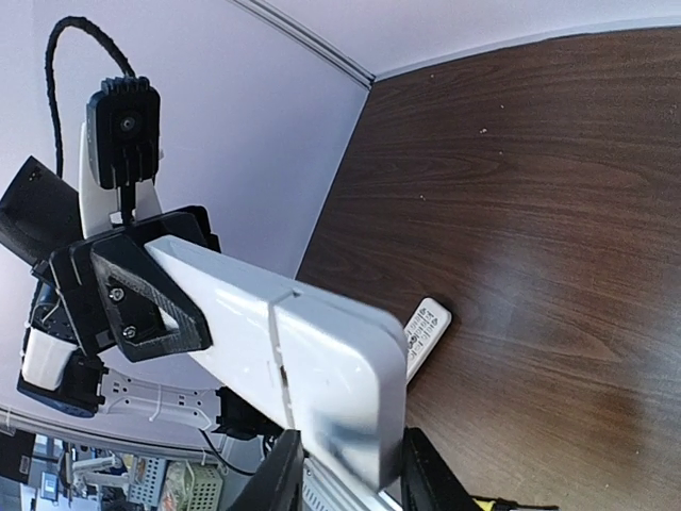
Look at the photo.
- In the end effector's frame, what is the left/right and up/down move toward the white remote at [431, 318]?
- 0.104 metres to the right, 0.162 metres down.
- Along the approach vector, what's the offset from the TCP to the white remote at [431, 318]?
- Approx. 0.304 metres.
